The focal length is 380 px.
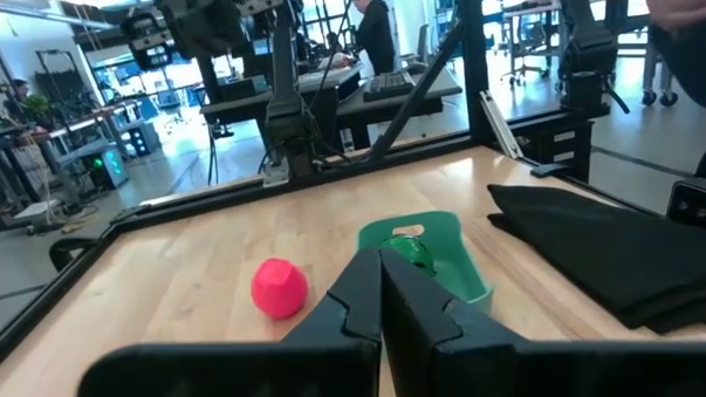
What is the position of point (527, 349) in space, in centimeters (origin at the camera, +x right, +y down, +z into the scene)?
(1.7, 1.4, 3.6)

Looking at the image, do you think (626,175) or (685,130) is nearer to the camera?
(626,175)

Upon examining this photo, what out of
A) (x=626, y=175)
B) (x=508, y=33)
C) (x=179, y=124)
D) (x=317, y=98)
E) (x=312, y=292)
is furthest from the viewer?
(x=179, y=124)

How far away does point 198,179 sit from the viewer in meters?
3.621

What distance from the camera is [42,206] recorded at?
3.820m

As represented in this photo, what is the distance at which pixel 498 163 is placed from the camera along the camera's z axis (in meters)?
0.661

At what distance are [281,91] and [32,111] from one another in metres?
4.402

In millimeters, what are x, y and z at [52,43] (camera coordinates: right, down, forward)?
(-3374, -1734, 4163)

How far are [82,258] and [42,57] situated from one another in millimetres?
4806

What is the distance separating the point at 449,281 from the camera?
37.5cm

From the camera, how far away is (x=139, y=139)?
14.836 feet

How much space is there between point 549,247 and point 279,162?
1.877ft

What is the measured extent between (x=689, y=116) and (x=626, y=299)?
391.2 cm

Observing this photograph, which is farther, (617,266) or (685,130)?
(685,130)

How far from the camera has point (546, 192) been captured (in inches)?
18.78

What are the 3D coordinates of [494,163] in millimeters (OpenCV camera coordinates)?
(247, -61, 664)

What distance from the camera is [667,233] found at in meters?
0.356

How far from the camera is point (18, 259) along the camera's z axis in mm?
3068

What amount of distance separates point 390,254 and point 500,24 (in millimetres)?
5106

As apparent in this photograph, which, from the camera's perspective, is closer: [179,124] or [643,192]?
[643,192]

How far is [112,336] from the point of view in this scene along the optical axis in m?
0.406

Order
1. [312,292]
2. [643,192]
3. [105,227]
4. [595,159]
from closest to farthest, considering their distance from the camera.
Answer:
1. [312,292]
2. [105,227]
3. [643,192]
4. [595,159]

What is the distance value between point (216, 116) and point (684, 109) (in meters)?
3.984
